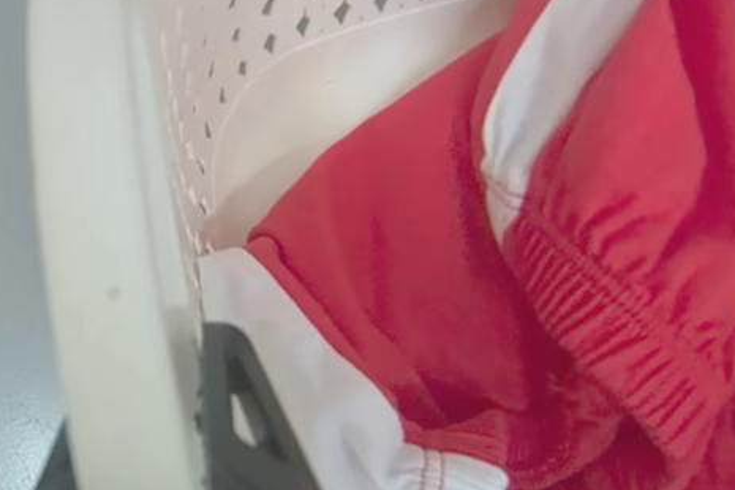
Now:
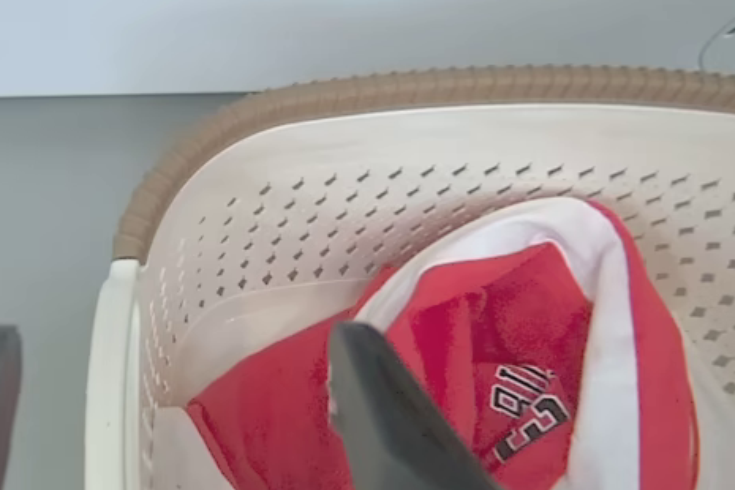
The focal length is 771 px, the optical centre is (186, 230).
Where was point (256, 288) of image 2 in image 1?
[327, 28]
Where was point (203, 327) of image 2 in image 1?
[249, 108]
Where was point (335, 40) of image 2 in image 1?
out of view
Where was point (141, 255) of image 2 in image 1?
out of view
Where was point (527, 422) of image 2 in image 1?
out of view
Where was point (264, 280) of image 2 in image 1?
[340, 10]
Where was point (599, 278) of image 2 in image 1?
out of view
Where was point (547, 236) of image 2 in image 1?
out of view
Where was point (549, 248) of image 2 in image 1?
out of view
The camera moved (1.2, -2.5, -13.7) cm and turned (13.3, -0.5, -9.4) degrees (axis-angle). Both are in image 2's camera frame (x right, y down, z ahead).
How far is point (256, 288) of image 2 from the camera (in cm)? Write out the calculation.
Same point in image 1: (327, 28)
Lens distortion: small
Without the rotation = (327, 28) rotated by (-13.3, 0.5, 9.4) degrees = (346, 236)
Shift in x = 346 − 256 = 90 px
Pixels from centre = 346 − 186 = 160 px
Depth = (focal length × move right − pixels from centre × move ahead) ÷ shift = (771 × 1.2 − 160 × (-13.7)) ÷ 90 = (925.2 − (-2192)) ÷ 90 = 3117.2 ÷ 90 = 34.6 cm
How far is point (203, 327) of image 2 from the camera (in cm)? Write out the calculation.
Same point in image 1: (249, 108)
Lens distortion: small
Without the rotation = (249, 108) rotated by (-13.3, 0.5, 9.4) degrees = (260, 300)
Shift in x = 260 − 203 = 57 px
Pixels from centre = 260 − 186 = 74 px
Depth = (focal length × move right − pixels from centre × move ahead) ÷ shift = (771 × 1.2 − 74 × (-13.7)) ÷ 57 = (925.2 − (-1013.8)) ÷ 57 = 1939 ÷ 57 = 34.0 cm
